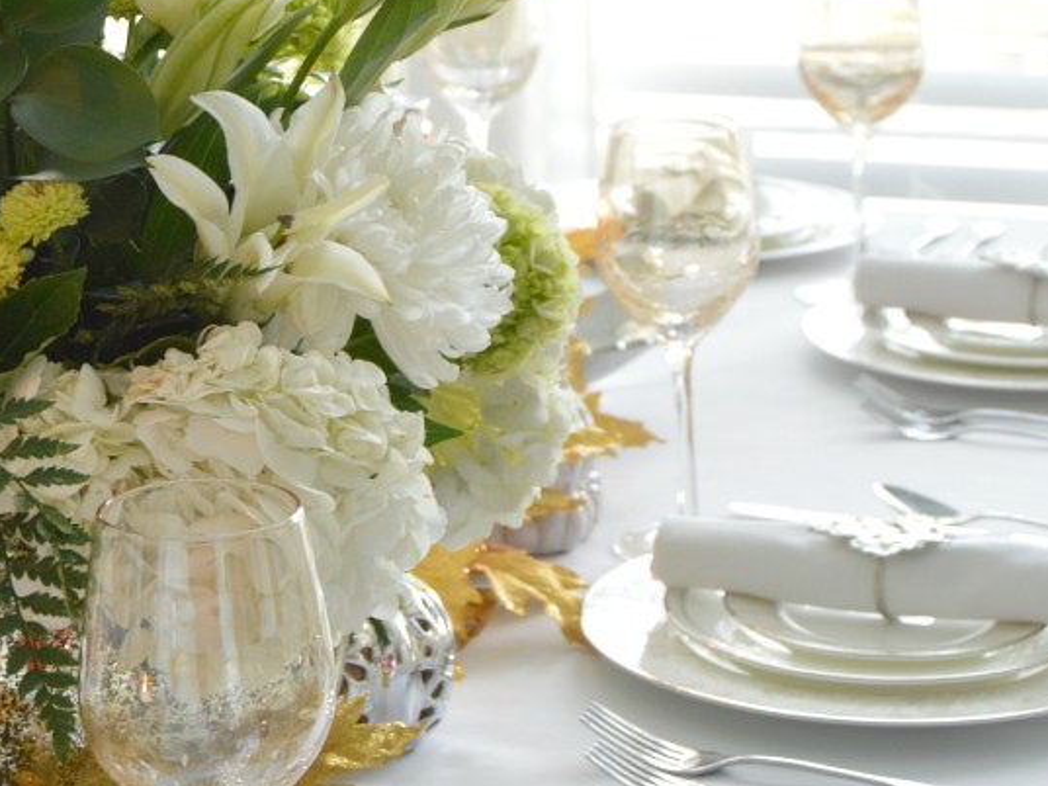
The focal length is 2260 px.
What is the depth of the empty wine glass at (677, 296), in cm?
127.9
